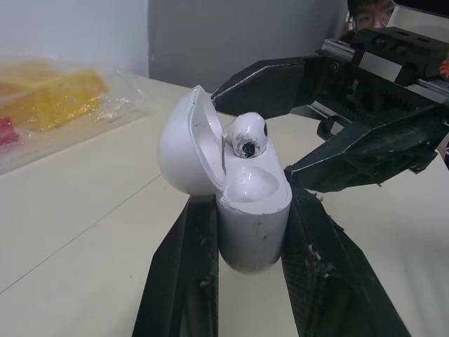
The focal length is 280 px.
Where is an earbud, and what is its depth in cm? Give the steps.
Position in the image: (248, 135)
Edges: (247, 113), (247, 158)
Size in the image = 158 - 113 = 45 px
True size ≈ 1.3 cm
Distance = focal length · true size / size in the image = 280 · 1.3 / 45 = 8.1 cm
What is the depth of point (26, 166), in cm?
35.8
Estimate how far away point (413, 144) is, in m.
0.098
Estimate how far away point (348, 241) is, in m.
0.064
